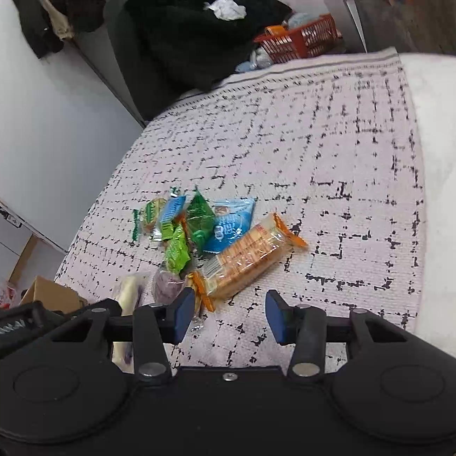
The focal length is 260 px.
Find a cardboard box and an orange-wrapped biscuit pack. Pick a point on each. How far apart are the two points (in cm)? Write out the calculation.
Cardboard box: at (56, 296), depth ~ 29.5 cm
Orange-wrapped biscuit pack: at (233, 268), depth ~ 21.9 cm
Offset in the image plane ~ 24.9 cm
Depth offset = 29.5 - 21.9 = 7.6 cm
Distance = sqrt(offset in the image plane**2 + depth offset**2) = sqrt(24.9**2 + 7.6**2) = 26.0 cm
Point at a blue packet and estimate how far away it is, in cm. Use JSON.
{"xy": [233, 214], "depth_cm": 27.4}
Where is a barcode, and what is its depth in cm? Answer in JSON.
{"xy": [212, 266], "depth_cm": 23.2}
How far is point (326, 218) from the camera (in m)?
0.224
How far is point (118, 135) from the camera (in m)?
1.444
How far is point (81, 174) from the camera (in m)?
1.299
